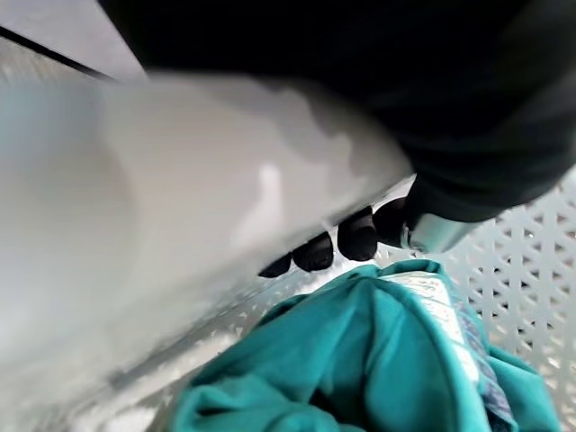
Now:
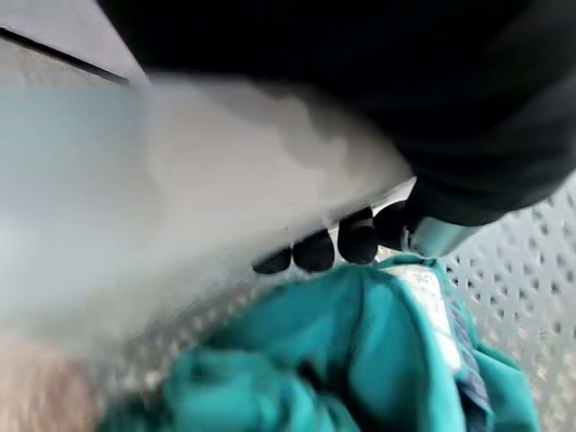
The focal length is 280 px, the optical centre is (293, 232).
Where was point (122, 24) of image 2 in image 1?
on the gripper
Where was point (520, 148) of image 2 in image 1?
on the gripper
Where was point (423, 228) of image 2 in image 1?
on the gripper
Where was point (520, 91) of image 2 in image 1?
on the gripper
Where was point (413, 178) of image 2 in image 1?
on the gripper
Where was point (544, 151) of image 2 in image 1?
on the gripper
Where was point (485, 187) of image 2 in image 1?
on the gripper
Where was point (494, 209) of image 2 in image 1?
on the gripper
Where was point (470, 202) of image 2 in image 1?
on the gripper
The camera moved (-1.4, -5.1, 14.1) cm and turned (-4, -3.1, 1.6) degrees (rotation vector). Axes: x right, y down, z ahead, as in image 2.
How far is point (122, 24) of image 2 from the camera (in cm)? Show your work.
Same point in image 1: it moves with the camera, so can't triangulate
Estimated depth ≈ 5.9 cm
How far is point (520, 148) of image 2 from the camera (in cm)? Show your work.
Same point in image 1: it moves with the camera, so can't triangulate
Estimated depth ≈ 5.4 cm
